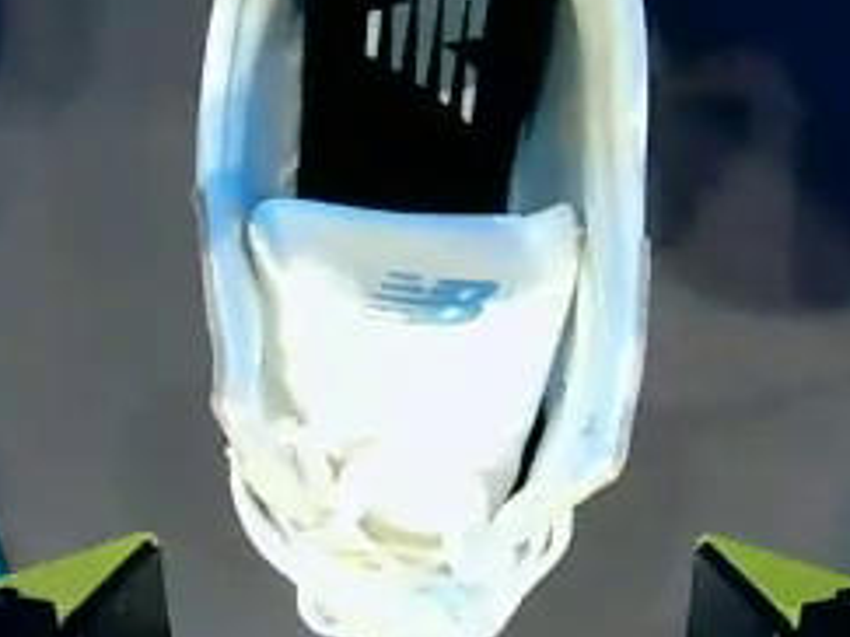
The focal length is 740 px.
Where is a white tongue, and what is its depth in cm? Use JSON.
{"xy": [418, 323], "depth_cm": 13.9}
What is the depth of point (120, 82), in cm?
22.6
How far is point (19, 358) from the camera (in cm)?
28.0
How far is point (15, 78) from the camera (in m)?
0.228
